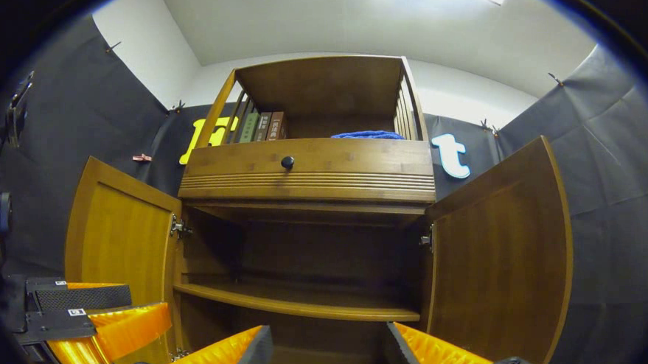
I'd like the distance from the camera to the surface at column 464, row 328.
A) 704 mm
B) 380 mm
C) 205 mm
C) 205 mm
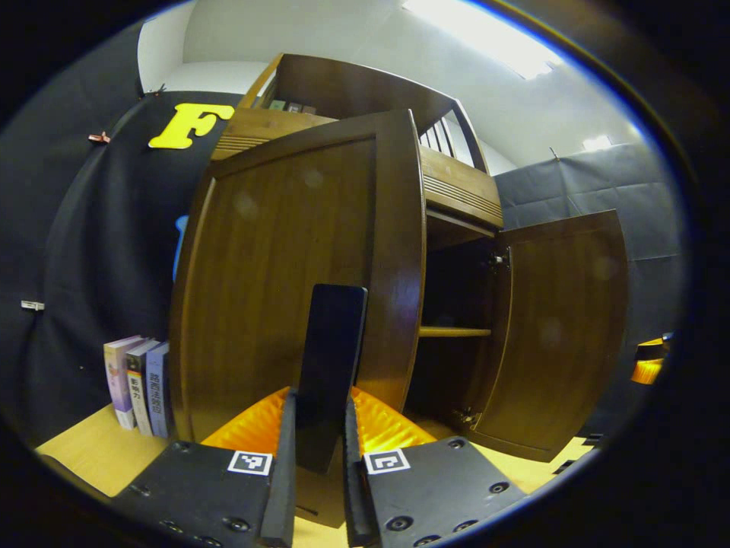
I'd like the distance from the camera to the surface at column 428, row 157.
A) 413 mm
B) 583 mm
A) 413 mm
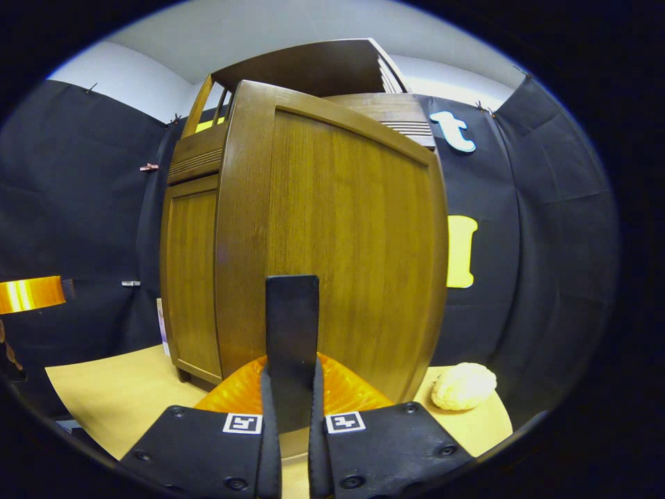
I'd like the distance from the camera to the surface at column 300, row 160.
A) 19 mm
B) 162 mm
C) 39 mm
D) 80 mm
B) 162 mm
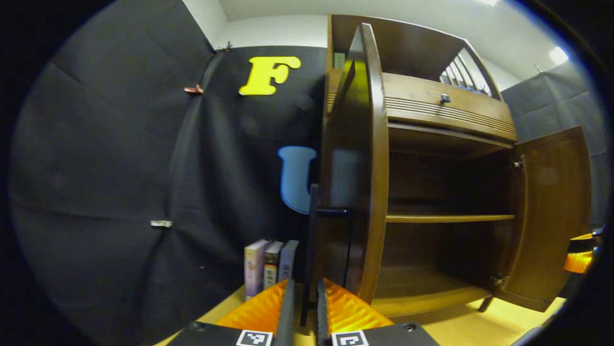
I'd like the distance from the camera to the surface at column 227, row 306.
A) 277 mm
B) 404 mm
B) 404 mm
